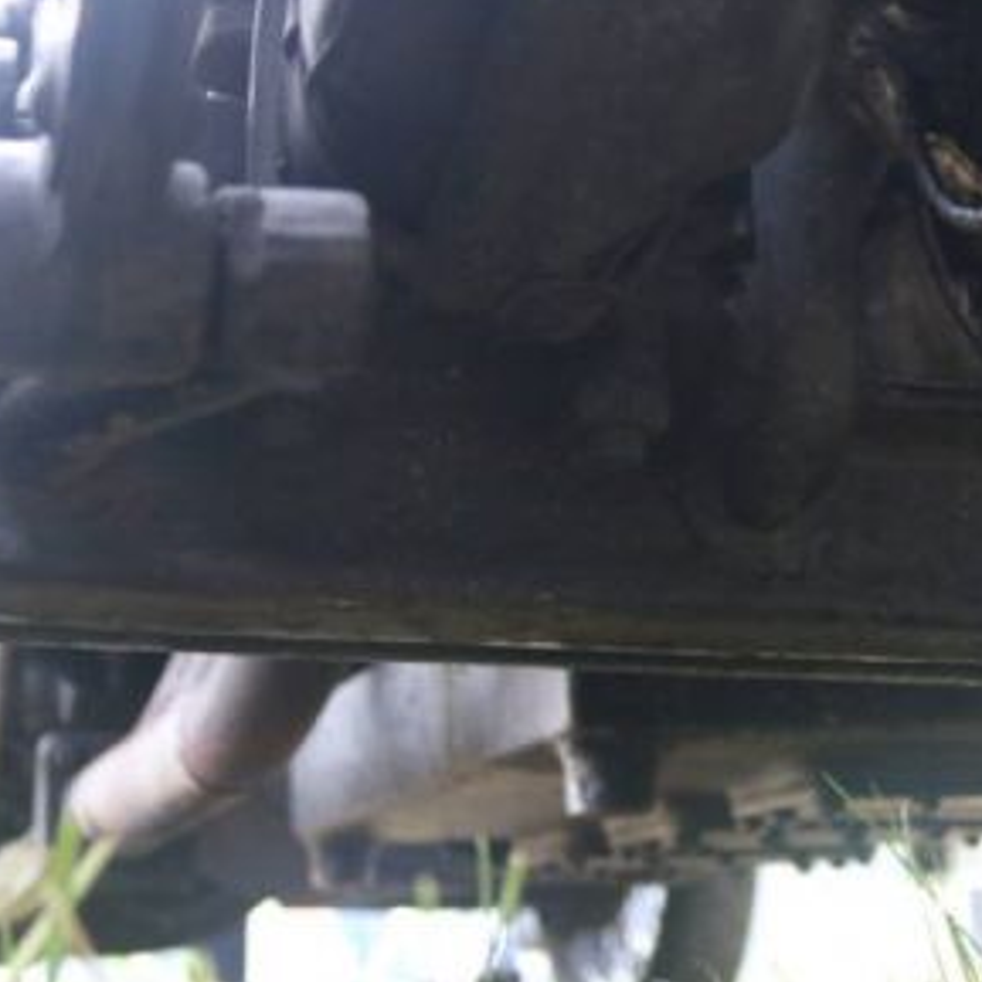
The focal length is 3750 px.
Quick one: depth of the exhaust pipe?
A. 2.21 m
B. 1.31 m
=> A
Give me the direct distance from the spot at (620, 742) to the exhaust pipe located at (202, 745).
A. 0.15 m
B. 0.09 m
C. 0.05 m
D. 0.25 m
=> D
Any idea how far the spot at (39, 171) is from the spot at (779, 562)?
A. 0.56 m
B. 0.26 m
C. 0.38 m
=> C
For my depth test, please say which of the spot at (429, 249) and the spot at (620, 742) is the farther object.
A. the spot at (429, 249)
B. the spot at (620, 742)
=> B
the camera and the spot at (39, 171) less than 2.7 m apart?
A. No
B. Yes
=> B
